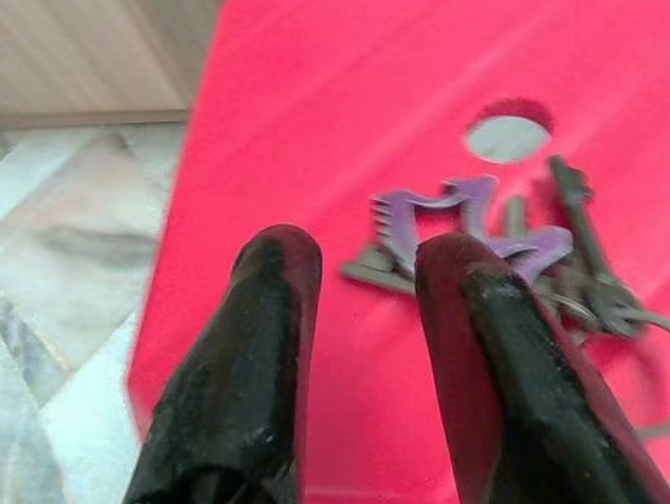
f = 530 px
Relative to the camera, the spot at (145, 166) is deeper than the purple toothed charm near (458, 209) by 67.1 centimetres.
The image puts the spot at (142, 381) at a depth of 17.0 centimetres.
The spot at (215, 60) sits 24.1 centimetres from the camera.
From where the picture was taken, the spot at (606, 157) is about 17.1 centimetres away.
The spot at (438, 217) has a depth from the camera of 17.5 centimetres.
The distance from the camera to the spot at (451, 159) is 18.5 centimetres.
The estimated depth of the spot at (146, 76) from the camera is 70.8 centimetres.
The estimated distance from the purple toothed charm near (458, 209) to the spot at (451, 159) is 2.1 centimetres.
